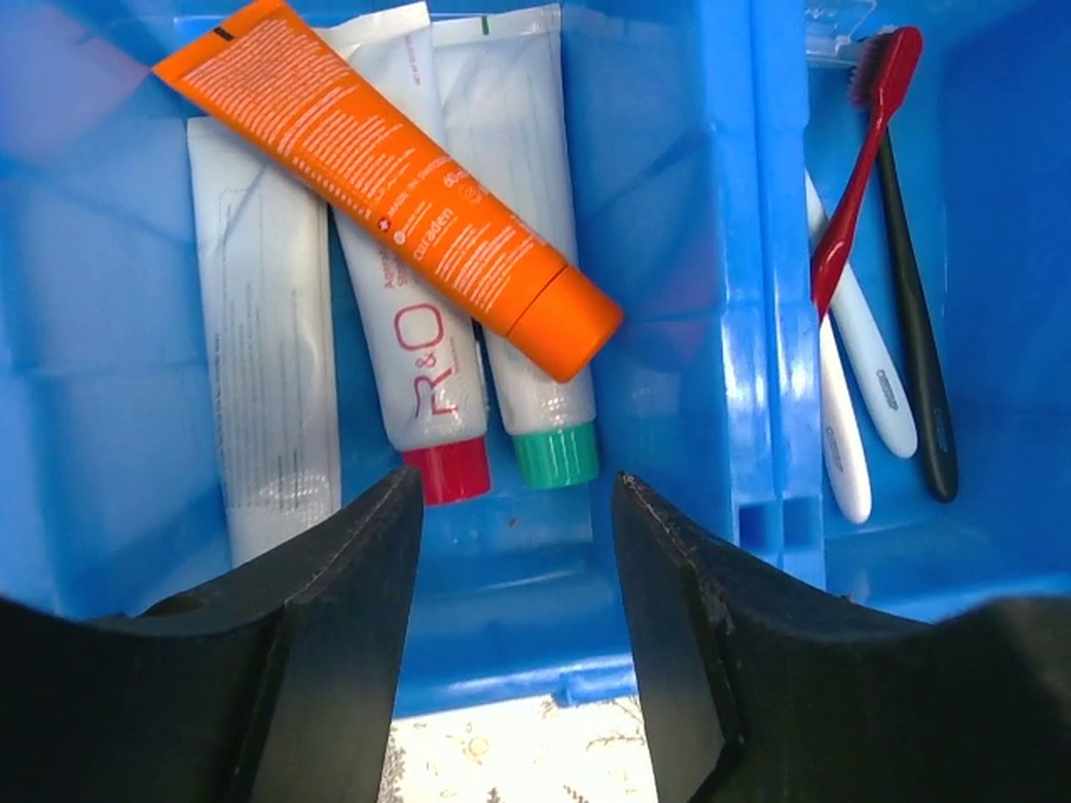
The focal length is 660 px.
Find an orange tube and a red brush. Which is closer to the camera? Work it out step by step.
Orange tube: at (261, 74), depth ~ 18.8 cm
Red brush: at (882, 74), depth ~ 21.6 cm
Compare the depths: 18.8 < 21.6
Closer to the camera: orange tube
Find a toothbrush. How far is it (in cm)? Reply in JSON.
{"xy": [867, 355], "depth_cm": 24.5}
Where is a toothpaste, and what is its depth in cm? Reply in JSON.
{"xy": [422, 342], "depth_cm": 20.2}
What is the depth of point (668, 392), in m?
0.16
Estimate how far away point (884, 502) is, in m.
0.26
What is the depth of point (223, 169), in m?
0.20
